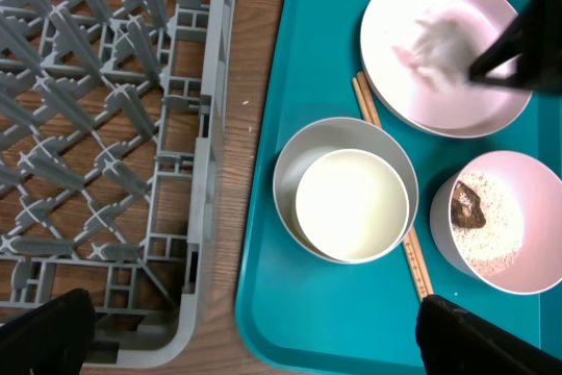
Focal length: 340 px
Prompt: Say how far the tool tip is from the dish rack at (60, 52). [cm] Tell me briefly.
Response: About 31.5 cm.

Prompt: How far is the fingertip position from the grey bowl at (335, 133), in cm? Tell me briefly.
Response: Distance is 21.8 cm.

Prompt: In the wrist camera's image, what's the vertical gap between the teal tray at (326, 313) and the gripper's pointing direction, in cm? Tell me briefly.
Response: Move 15.6 cm down.

Prompt: To center the gripper on the teal tray, go left or right? Tell me briefly.
Response: Should be right.

